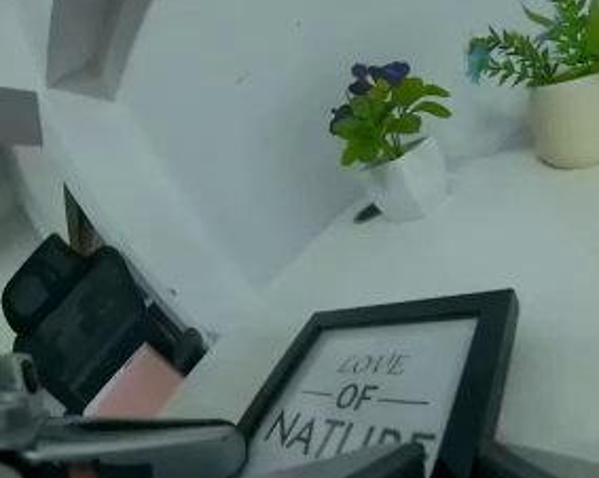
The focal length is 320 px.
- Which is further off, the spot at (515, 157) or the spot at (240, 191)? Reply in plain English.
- Of the spot at (515, 157) and the spot at (240, 191), the one with the larger depth is the spot at (240, 191).
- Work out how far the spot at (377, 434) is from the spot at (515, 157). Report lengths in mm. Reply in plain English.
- The spot at (515, 157) lies at a distance from the spot at (377, 434) of about 329mm.
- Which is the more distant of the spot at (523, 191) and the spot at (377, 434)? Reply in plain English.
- When the spot at (523, 191) and the spot at (377, 434) are compared by camera distance, the farther is the spot at (523, 191).
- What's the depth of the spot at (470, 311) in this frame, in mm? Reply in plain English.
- The distance from the camera to the spot at (470, 311) is 136mm.
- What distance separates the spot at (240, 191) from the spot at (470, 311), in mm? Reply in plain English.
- distance from the spot at (240, 191) to the spot at (470, 311) is roughly 737mm
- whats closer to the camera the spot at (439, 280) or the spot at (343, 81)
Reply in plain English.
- Weighing the spot at (439, 280) against the spot at (343, 81) for camera distance, the nearer is the spot at (439, 280).
